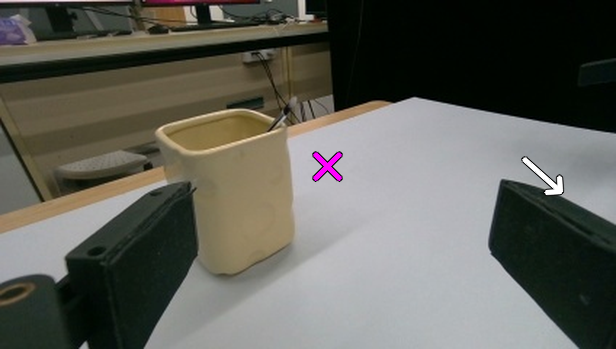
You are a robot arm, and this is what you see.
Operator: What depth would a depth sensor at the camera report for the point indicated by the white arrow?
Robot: roughly 33.5 centimeters
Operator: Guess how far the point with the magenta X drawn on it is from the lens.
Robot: roughly 41.9 centimeters
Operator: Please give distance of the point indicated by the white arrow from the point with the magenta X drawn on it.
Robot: roughly 26.0 centimeters
